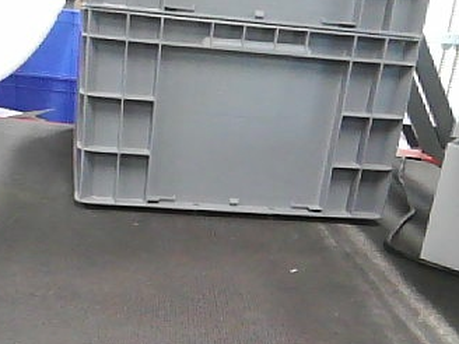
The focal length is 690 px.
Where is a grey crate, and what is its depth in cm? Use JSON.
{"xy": [252, 81], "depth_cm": 82.6}
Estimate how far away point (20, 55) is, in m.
1.38
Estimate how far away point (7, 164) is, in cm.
102.3
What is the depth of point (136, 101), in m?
0.82
